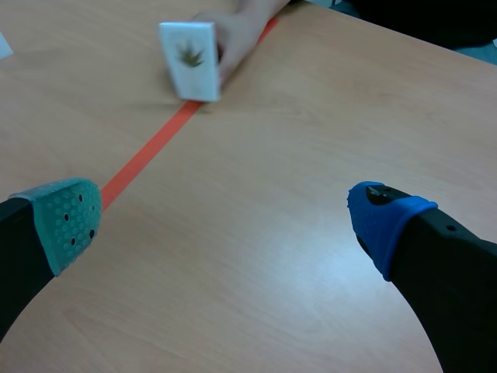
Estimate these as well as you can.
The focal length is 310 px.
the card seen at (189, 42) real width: 61 mm
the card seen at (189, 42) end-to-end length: 92 mm
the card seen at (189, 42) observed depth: 331 mm
